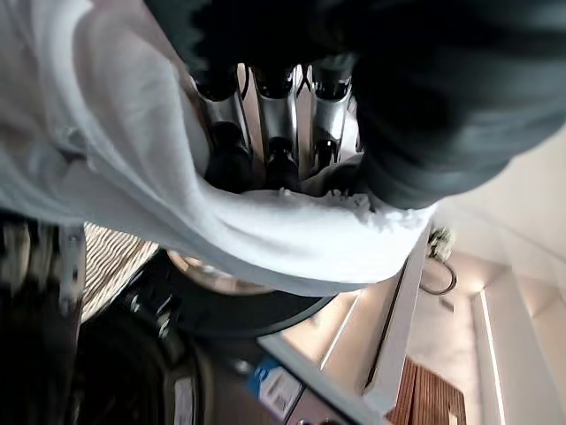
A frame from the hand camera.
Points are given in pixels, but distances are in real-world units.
### From the spot at (192, 82), how far is the spot at (245, 347)?
370 mm.

### In three-dimensional space, how far apart are the spot at (121, 296) and the spot at (345, 168)?
399 mm.

### Say how much deeper the spot at (121, 296) sits than the spot at (192, 82).
272 mm.

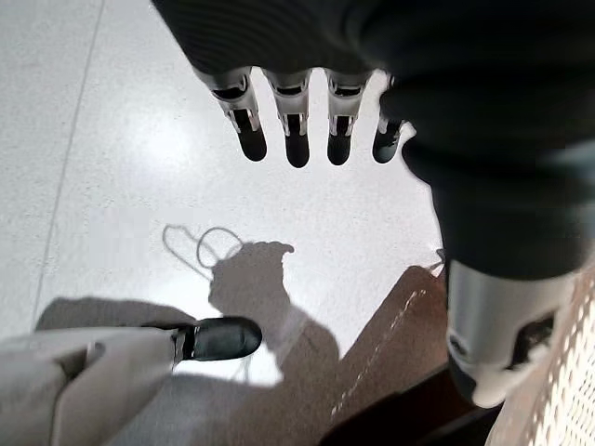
### From the spot at (113, 249), how far is the spot at (340, 122)?
436 mm.

### In three-dimensional space, how far apart are the spot at (536, 98) and the spot at (290, 102)?
114 mm.

### Say how much deeper the spot at (120, 114) sits than the spot at (290, 102).
348 mm.

